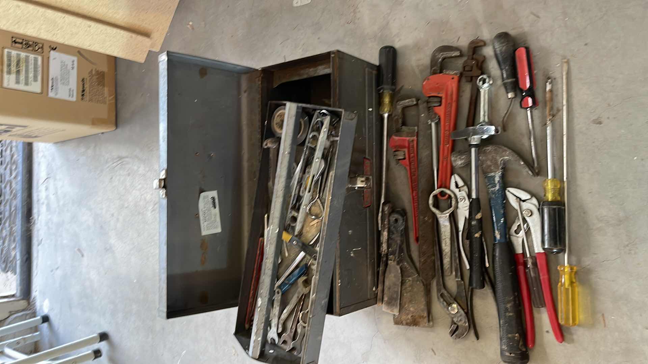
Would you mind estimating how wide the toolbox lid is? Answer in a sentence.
The estimated width of the toolbox lid is 16.7 cm.
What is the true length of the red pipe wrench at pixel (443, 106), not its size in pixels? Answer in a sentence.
Measured end to end, the red pipe wrench at pixel (443, 106) is approximately 25.2 cm.
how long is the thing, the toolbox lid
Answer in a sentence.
End to end, the toolbox lid spans about 44.4 cm.
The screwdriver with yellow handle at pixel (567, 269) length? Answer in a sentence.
In real life, the screwdriver with yellow handle at pixel (567, 269) is about 38.6 cm long.
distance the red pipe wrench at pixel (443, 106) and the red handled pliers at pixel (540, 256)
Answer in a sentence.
In the real scene, the red pipe wrench at pixel (443, 106) and the red handled pliers at pixel (540, 256) are separated by 28.1 cm, point to point.
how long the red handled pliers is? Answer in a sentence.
Judging from the image, the red handled pliers is about 23.9 cm long.
